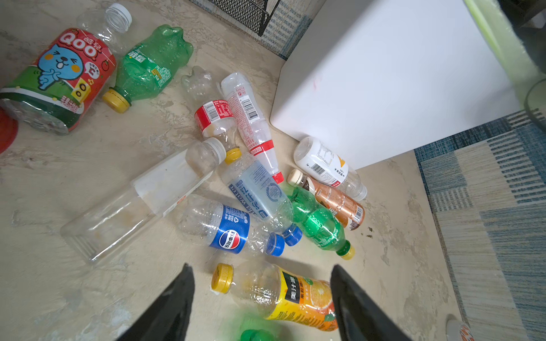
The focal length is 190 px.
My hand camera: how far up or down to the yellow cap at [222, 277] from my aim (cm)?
Should be 13.3 cm down.

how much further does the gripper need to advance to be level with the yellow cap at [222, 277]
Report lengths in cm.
8.9 cm ahead.

